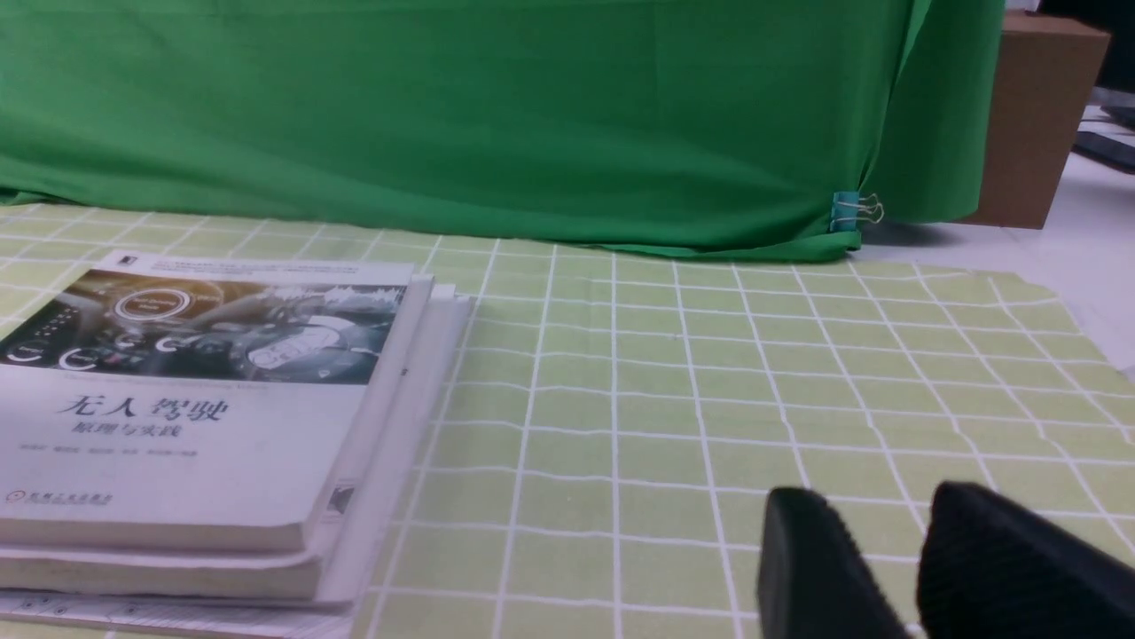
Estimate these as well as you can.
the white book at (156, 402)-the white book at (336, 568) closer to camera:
white book at (336, 568)
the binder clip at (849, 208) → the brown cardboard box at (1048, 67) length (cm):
18.8
